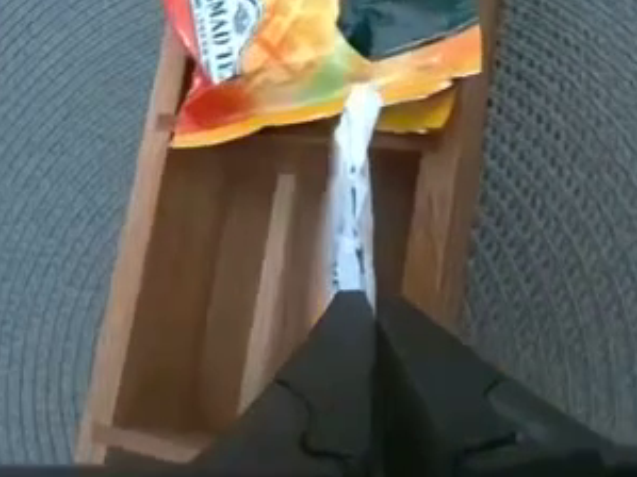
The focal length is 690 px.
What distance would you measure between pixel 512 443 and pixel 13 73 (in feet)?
0.799

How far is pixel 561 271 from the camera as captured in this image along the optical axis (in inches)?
7.28

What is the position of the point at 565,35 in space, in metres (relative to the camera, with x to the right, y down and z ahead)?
(0.070, -0.058, 0.194)

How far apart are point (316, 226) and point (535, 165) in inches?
2.49

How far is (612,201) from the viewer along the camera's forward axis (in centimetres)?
18.3

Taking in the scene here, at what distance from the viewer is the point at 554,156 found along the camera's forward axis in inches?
7.47

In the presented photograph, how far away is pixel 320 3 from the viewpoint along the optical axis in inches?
5.88

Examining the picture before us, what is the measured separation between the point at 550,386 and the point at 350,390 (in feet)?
0.410

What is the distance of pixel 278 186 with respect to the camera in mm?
202

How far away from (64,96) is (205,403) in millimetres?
124

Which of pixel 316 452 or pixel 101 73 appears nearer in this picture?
pixel 316 452

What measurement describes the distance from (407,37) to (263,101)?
0.115ft

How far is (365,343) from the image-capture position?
85 millimetres

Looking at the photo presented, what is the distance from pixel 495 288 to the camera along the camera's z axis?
190 mm

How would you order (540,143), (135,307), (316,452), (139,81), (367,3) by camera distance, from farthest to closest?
(139,81), (540,143), (135,307), (367,3), (316,452)

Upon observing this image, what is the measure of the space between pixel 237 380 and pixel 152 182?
0.209 feet

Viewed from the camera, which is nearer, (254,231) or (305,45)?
(305,45)

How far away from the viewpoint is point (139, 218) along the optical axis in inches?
6.67

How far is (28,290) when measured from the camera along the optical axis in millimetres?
235

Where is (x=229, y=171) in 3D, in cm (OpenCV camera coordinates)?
(-2.5, -1.9, 19.0)

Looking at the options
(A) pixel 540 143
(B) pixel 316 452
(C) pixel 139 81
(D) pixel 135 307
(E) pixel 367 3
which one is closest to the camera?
(B) pixel 316 452

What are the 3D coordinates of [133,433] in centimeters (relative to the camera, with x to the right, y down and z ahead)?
(-4.3, 4.5, 16.3)

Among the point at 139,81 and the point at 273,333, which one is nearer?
the point at 273,333
